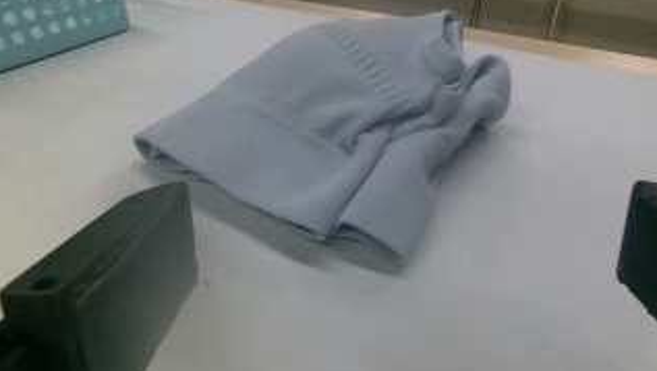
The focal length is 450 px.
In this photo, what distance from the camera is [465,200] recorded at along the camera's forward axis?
23.0 centimetres

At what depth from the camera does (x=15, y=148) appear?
0.951 ft

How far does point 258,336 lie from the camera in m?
0.176

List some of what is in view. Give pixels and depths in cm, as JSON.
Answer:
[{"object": "garment", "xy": [343, 137], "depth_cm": 23.1}]

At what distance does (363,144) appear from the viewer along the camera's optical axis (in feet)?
0.727

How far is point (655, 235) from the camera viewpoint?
7.7 cm

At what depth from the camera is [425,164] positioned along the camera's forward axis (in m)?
0.215

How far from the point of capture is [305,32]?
0.280 m

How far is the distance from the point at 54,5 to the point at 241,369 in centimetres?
36.9

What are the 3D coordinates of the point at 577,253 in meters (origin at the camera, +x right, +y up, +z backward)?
(0.113, -0.031, -0.196)

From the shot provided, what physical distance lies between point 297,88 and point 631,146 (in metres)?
0.205

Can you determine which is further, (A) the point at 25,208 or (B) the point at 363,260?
(A) the point at 25,208

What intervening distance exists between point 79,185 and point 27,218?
2.9 cm

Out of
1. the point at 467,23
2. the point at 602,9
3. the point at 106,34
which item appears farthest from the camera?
the point at 467,23

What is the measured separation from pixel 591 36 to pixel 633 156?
1.264 metres

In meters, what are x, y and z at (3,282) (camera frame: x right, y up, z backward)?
(-0.137, -0.041, -0.204)

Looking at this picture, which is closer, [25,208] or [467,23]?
[25,208]

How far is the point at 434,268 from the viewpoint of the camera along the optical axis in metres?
0.196
